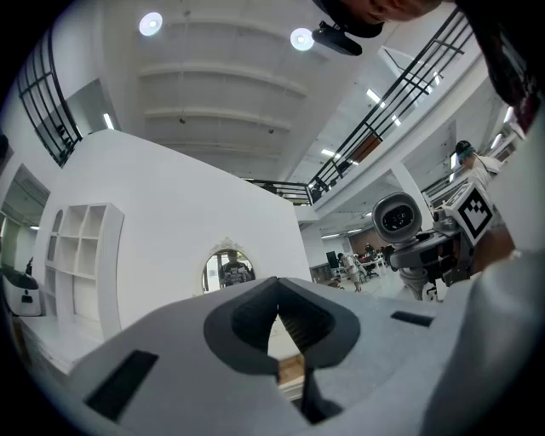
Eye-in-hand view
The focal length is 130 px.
(1) How far away does the spot at [224, 133] sit from the point where this was shot?
(A) 2.03m
(B) 0.97m
(C) 4.25m
(D) 8.87m
Solution: C
(2) Tell me the distance from the camera to the spot at [192, 111].
(A) 5.12m
(B) 3.12m
Solution: B
(3) Need the closer of the spot at [364, 111] and the spot at [199, 218] to the camera.
(A) the spot at [199, 218]
(B) the spot at [364, 111]
Solution: A
(4) Find which of the spot at [281, 165] and the spot at [283, 126] lies farther from the camera.
(A) the spot at [283, 126]
(B) the spot at [281, 165]
Solution: B
